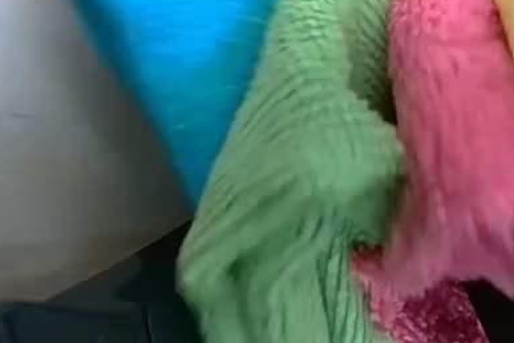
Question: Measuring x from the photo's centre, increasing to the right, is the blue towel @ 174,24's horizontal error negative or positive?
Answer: negative

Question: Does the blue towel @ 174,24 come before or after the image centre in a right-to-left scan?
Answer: after

